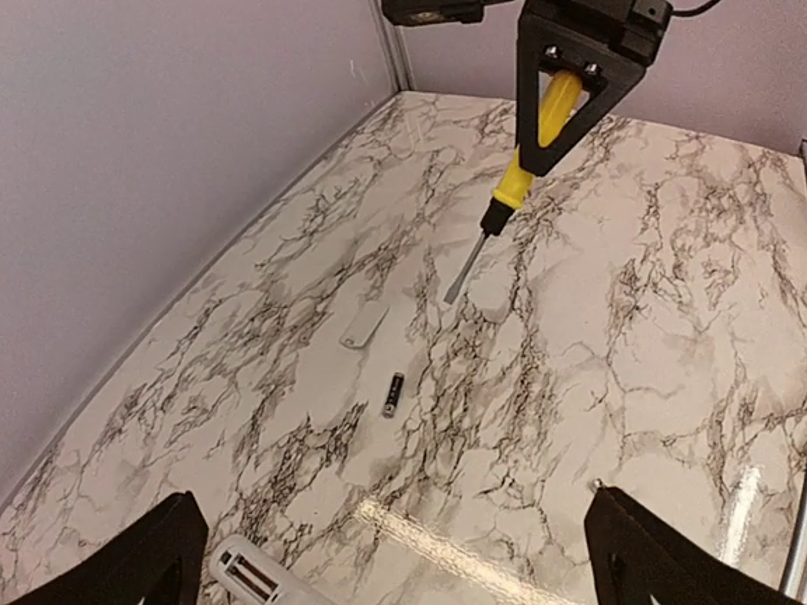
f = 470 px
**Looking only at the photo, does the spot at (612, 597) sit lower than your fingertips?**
Yes.

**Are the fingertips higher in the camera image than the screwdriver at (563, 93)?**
No.

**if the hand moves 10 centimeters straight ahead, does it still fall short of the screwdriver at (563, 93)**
yes

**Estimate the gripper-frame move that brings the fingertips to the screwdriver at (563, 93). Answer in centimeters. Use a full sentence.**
The fingertips will meet the screwdriver at (563, 93) after a gripper-frame move of 9 centimeters right, 8 centimeters up and 17 centimeters forward.

